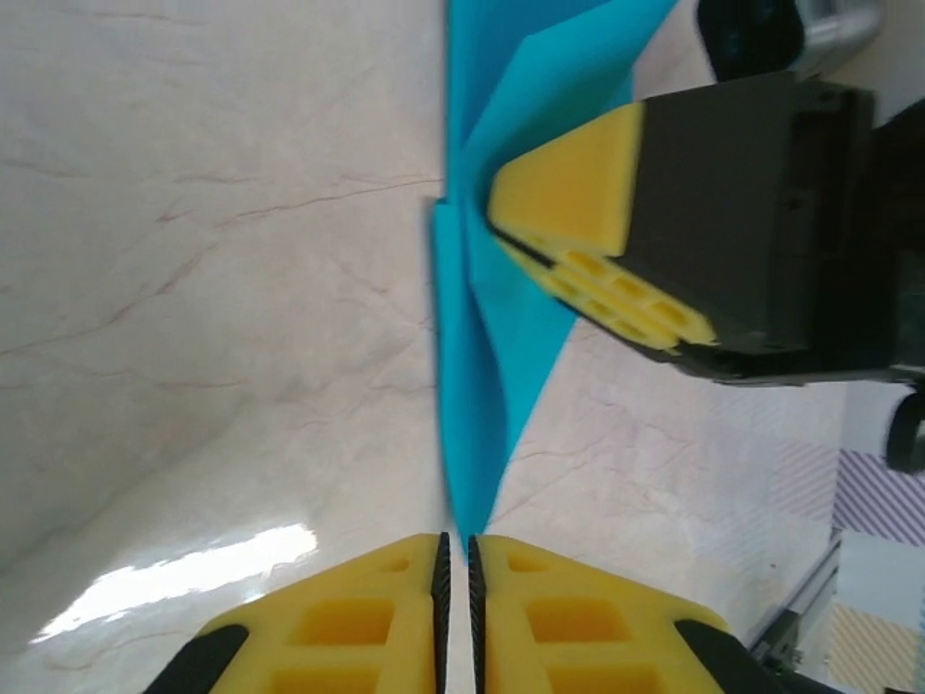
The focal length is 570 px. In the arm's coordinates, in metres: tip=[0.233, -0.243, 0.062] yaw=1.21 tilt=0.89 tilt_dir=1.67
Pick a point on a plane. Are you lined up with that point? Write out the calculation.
Plane: at (484, 318)
Where the gripper would land if lowered straight down: (303, 498)
Error right in the image ≈ 0.052 m
Error up in the image ≈ 0.037 m
Image right, in the arm's axes = (cos(yaw), sin(yaw)) = (cos(1.21), sin(1.21)) = (0.353, 0.936)
Image up, in the arm's axes = (-sin(yaw), cos(yaw)) = (-0.936, 0.353)
Move = error right × image right + error up × image up = 0.052 × (0.353, 0.936) + 0.037 × (-0.936, 0.353) = (-0.016, 0.062) m
Goal = tip + move = (0.233, -0.243) + (-0.016, 0.062) = (0.217, -0.181) m
Length of the move = √((-0.016)² + 0.062²) = 0.064 m
Lined up (within 0.02 m)? 0.064 ≥ 0.02, so no
